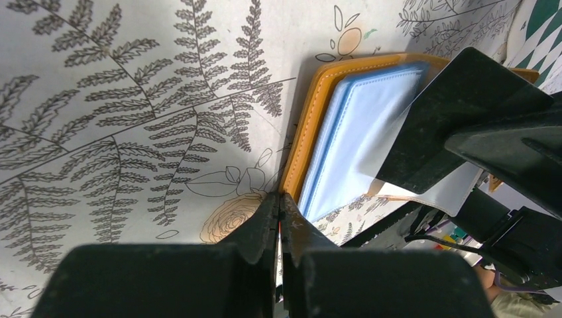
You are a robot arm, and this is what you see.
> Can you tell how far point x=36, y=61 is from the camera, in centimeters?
~6.3 cm
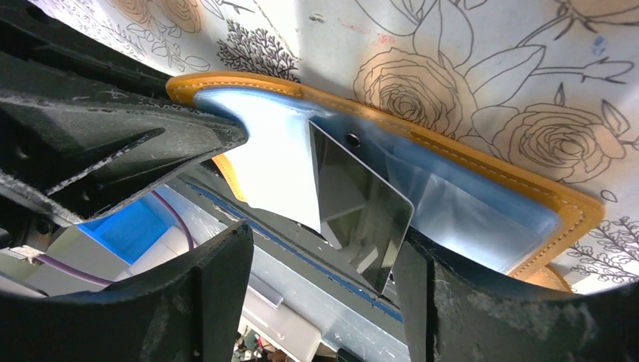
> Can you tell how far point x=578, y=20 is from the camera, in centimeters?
~6.4 cm
